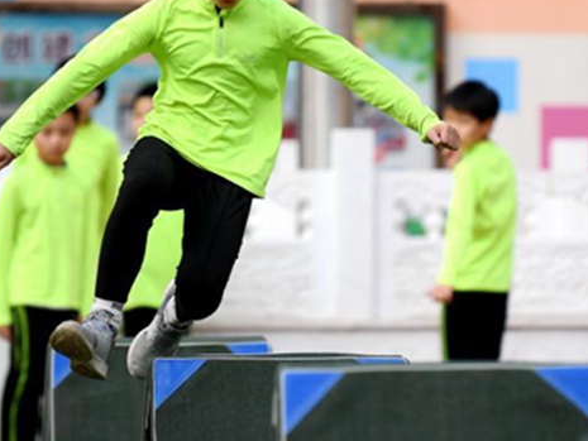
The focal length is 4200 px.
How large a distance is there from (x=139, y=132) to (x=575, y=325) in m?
9.68

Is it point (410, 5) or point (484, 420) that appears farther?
point (410, 5)

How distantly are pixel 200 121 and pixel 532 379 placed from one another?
3466mm

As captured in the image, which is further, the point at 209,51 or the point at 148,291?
the point at 148,291

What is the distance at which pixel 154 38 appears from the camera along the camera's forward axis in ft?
42.6

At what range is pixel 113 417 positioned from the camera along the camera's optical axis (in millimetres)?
14218

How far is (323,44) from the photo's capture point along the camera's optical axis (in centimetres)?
1307

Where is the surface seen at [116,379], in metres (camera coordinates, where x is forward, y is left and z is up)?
(14.19, 0.60, -0.54)

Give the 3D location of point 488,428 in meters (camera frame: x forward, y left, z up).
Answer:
(9.62, -0.45, -0.48)

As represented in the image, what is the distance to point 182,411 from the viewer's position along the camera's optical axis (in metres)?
11.8

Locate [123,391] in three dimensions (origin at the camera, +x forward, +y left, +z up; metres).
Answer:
(14.19, 0.58, -0.58)

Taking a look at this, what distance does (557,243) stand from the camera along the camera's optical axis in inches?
911

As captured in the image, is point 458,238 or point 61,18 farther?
point 61,18

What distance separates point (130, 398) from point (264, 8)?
172cm

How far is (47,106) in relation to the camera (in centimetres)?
1273

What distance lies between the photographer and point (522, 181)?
2342 cm

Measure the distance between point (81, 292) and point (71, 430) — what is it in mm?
5223

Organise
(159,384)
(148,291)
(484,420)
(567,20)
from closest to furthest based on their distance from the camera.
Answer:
(484,420) → (159,384) → (148,291) → (567,20)

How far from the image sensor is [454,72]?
90.6 ft

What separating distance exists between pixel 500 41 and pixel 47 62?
9.91 feet

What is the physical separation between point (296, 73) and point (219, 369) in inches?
603

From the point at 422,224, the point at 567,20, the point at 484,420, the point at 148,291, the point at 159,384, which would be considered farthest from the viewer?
the point at 567,20

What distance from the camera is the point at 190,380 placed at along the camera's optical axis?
1177cm
